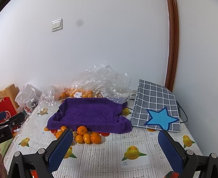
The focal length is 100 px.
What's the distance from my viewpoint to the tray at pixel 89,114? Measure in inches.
19.5 in
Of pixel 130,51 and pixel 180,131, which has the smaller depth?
pixel 180,131
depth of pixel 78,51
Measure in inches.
25.3 in
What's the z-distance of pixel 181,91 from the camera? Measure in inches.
21.2 in
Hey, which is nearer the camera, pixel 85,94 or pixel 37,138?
pixel 37,138
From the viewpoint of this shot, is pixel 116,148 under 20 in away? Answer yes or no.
yes
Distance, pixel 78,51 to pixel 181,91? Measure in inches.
29.3 in
